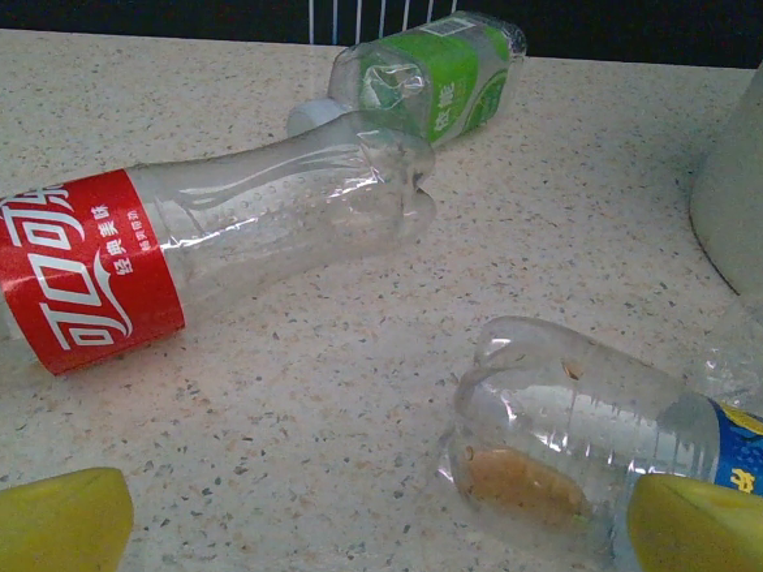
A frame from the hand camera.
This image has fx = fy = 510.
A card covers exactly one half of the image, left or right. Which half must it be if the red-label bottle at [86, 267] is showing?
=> right
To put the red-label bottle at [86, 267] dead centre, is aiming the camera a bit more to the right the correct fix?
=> no
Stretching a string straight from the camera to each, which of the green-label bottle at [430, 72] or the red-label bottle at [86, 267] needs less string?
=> the red-label bottle
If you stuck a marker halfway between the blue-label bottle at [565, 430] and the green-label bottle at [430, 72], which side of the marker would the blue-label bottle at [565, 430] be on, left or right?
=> right
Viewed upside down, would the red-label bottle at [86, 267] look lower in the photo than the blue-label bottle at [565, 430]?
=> yes
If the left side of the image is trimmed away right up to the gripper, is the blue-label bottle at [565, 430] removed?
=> no
